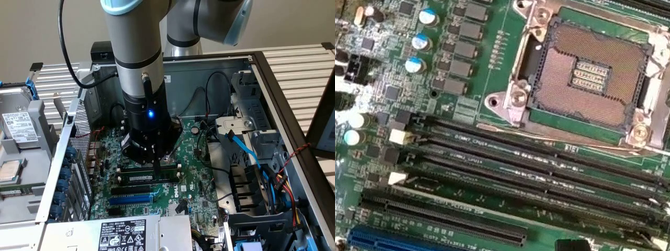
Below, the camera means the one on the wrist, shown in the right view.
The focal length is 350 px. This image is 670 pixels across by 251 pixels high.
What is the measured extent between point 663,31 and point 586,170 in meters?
0.090

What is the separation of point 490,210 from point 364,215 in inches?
2.88

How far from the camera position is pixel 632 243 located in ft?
0.558

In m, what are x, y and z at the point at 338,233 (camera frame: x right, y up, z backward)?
(-0.088, -0.059, -0.204)

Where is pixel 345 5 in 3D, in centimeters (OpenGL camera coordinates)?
(-8.3, 6.5, -19.8)

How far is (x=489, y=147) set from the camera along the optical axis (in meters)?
0.196

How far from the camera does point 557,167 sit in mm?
195

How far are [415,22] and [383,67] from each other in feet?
0.097

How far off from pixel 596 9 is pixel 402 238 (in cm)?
16.4

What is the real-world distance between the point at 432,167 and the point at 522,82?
0.066 metres

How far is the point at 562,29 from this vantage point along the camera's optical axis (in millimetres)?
190

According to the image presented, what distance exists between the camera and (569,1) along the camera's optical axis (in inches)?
7.54

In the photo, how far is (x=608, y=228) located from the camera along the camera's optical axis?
0.608ft

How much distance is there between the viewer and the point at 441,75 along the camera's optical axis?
0.197m

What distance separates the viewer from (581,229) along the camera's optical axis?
182 mm

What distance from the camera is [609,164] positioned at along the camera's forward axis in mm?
192

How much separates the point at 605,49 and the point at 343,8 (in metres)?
0.143

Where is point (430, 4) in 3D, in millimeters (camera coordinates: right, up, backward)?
(-38, 66, -196)
